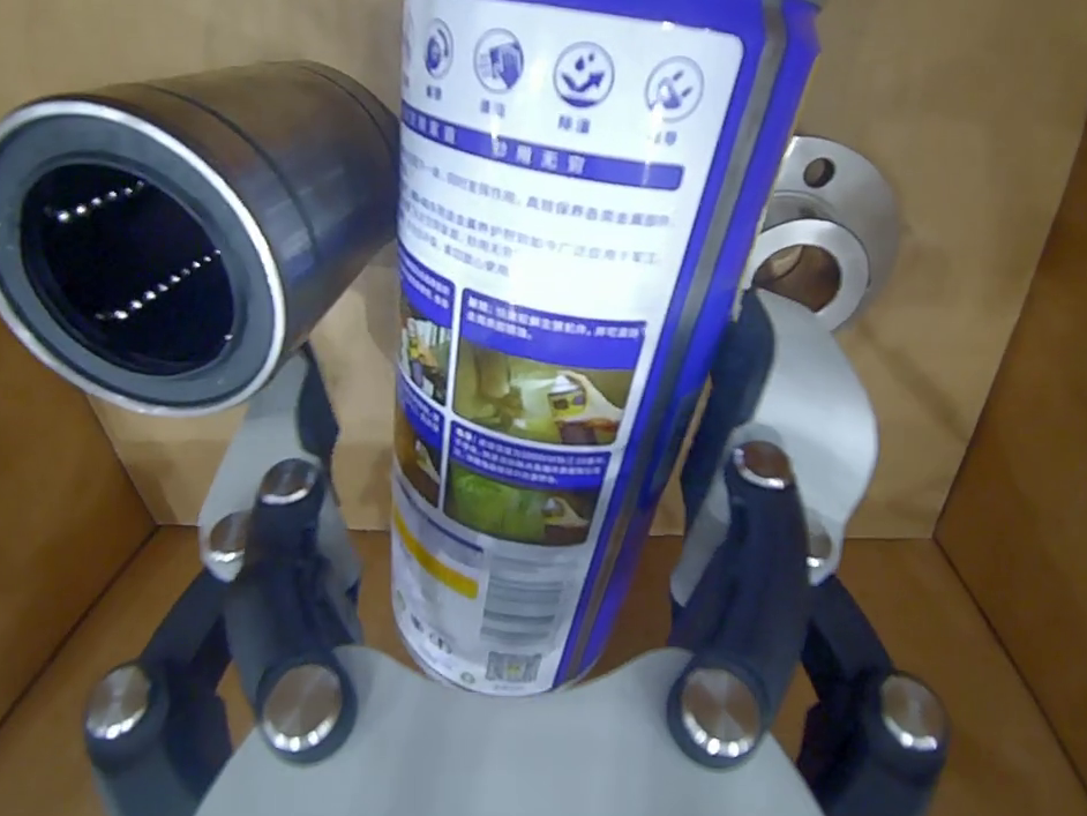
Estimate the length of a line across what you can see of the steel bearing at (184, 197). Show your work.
True size ~ 5.1 cm
Opposite edges: (167, 80), (216, 410)
Size in pixels = sqrt((216 - 167)**2 + (410 - 80)**2) = 334 px
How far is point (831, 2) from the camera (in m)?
0.109
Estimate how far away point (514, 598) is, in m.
0.109
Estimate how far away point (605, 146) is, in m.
0.067
